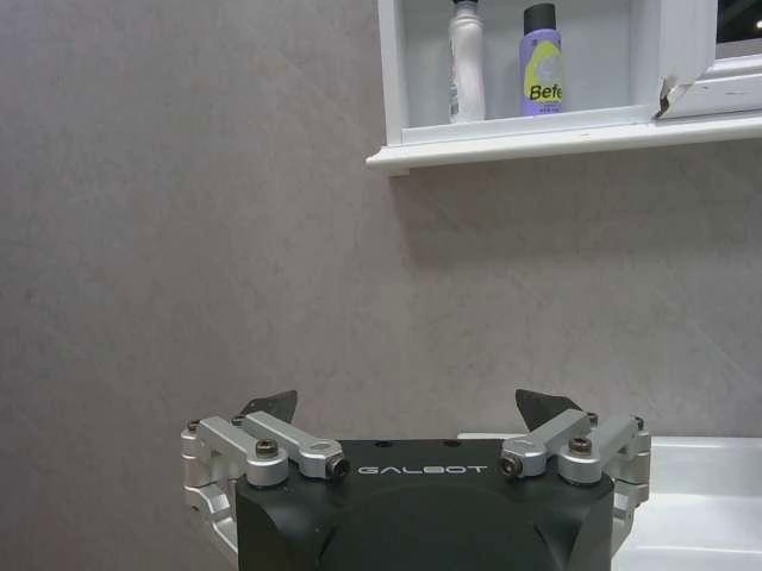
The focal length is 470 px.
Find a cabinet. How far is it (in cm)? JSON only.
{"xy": [524, 143], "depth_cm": 48.4}
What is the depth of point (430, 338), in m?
0.668
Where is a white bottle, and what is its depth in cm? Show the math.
Pixel: (467, 61)
Opposite edges: (452, 61), (483, 60)
Size in the image = √((483 − 452)² + (61 − 60)²) = 31 px
Real size ≈ 3.6 cm
Distance = focal length × real size ÷ size in the image = 470 × 3.6 ÷ 31 = 54.6 cm
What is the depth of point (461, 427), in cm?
68.1
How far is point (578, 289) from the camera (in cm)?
61.8
